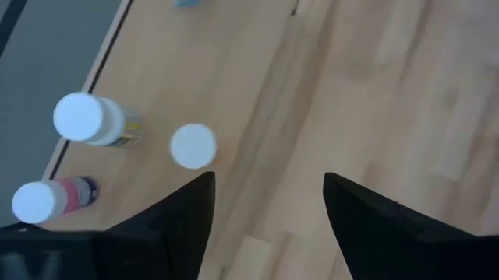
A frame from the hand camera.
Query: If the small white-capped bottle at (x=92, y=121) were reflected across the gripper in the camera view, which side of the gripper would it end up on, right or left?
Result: right
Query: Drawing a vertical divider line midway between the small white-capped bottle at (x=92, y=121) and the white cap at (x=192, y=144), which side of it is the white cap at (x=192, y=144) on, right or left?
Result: right
